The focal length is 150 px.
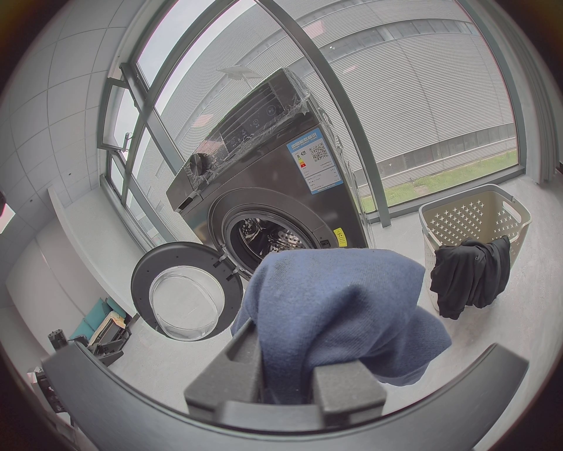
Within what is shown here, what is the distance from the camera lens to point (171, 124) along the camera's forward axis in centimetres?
115.0

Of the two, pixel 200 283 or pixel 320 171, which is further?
pixel 200 283

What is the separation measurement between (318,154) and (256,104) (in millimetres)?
147

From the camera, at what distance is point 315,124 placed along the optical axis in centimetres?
22.4

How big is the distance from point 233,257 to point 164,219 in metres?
2.459

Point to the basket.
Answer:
[464, 220]

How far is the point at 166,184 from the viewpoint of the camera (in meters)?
1.634

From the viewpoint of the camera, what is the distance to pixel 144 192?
2.031 meters

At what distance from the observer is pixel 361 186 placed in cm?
94.8

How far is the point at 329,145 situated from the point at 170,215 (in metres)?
2.590

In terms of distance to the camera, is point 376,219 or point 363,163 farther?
point 376,219

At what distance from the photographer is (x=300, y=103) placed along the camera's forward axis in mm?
202

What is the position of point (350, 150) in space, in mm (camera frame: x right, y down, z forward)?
(421, -458, 833)

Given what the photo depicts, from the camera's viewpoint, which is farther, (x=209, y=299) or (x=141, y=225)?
(x=141, y=225)

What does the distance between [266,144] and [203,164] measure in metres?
0.182

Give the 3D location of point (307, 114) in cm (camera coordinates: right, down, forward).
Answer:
(4.2, -18.4, 21.7)

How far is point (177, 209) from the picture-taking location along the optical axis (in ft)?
1.662

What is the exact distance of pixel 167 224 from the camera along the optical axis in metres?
2.263
